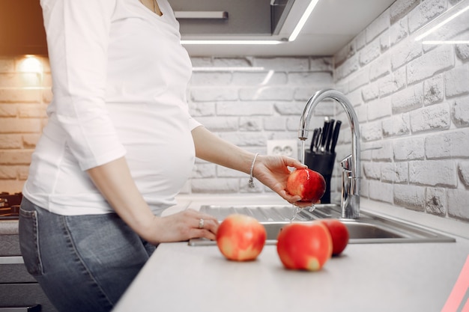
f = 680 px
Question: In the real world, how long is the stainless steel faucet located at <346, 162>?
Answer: That's around 0.25 m.

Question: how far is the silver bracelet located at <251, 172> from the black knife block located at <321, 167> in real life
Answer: Close to 0.34 m.

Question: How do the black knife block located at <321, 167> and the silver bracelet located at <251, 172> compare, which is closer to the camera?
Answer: the silver bracelet

